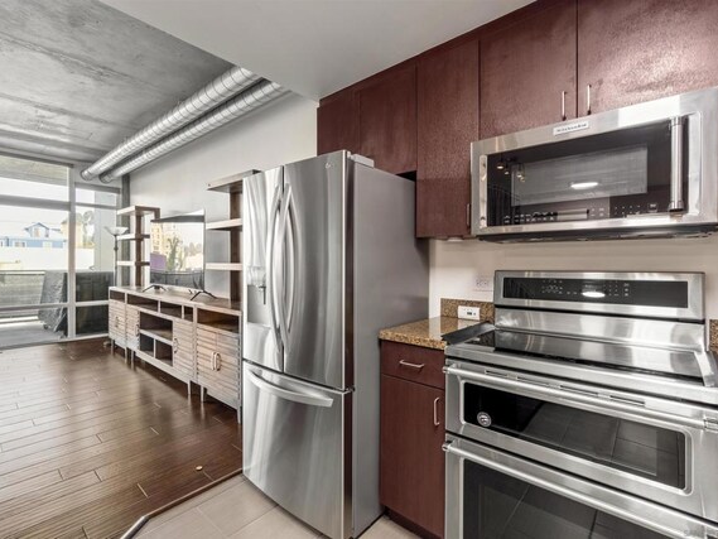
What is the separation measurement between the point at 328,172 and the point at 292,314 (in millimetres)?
760

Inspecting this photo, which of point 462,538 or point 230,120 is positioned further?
point 230,120

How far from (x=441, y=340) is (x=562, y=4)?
1.58m

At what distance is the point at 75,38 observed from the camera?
2.73m

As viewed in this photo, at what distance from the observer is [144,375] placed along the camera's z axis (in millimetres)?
4187

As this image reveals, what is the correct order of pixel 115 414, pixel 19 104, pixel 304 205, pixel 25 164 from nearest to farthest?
pixel 304 205 → pixel 115 414 → pixel 19 104 → pixel 25 164

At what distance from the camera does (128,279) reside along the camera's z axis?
6.54m

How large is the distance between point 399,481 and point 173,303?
330cm

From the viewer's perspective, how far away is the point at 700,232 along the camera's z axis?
1414mm

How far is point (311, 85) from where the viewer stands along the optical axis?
7.98ft

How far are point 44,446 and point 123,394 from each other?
1023mm

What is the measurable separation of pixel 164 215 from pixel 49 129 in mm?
1725

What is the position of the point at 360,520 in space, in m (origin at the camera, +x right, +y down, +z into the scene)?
(0.00, 1.25, 1.78)

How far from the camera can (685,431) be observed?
1145 mm

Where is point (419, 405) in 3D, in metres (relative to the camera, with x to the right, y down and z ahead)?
(0.29, 0.65, 1.74)

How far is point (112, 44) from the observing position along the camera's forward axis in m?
2.82

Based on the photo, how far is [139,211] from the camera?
5.29m

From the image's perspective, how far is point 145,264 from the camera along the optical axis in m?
5.47

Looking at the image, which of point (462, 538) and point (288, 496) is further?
point (288, 496)

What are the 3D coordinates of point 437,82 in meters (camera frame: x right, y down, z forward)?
(0.43, -1.03, 2.01)

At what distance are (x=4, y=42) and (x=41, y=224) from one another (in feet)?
12.7

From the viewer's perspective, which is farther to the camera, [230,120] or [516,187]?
[230,120]

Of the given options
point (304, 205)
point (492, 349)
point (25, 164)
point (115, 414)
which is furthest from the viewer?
point (25, 164)
